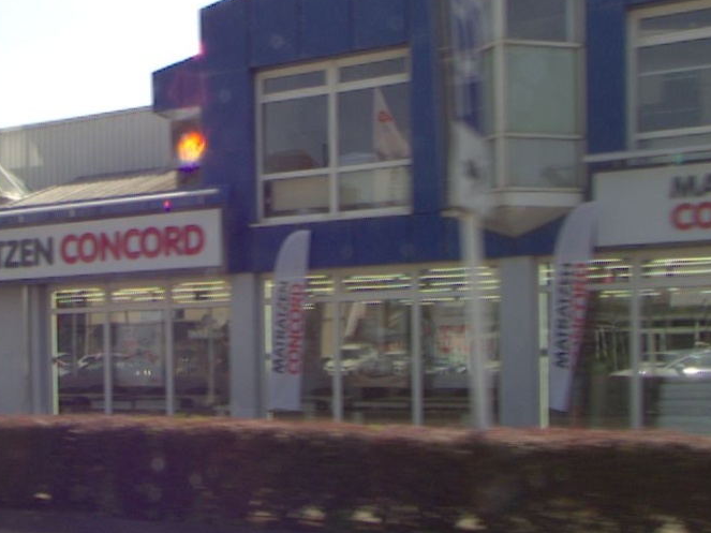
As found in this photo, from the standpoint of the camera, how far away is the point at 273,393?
1582 cm

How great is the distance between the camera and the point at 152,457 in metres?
8.16

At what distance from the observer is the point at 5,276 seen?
55.9 feet

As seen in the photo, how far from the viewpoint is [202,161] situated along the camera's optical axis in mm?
17871

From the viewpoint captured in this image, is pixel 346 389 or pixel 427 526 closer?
pixel 427 526

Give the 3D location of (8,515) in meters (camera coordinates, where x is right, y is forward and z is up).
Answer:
(-2.89, 8.40, -2.01)

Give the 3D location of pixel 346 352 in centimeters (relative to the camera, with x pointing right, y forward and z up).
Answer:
(-19, 1927, -147)

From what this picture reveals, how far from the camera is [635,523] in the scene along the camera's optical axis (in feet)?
23.3

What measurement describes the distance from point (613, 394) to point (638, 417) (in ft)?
9.08

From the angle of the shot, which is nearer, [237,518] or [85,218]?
[237,518]

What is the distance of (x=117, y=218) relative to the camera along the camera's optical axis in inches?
644

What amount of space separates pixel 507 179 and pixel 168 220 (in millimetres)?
5054

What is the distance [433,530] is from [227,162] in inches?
378

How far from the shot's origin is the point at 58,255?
54.6 feet

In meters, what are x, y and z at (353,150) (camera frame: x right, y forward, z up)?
(-0.12, 19.62, 1.98)

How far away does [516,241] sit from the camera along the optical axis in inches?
583

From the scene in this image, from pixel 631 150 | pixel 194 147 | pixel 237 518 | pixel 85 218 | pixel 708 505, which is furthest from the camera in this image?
pixel 194 147

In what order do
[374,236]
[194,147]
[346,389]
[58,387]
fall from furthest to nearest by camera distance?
[58,387] > [346,389] > [194,147] > [374,236]

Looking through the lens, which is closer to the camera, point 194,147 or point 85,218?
point 85,218

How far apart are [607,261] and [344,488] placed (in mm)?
7888

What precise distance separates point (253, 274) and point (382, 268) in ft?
6.26

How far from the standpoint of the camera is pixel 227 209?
1573cm

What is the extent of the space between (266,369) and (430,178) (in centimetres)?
366
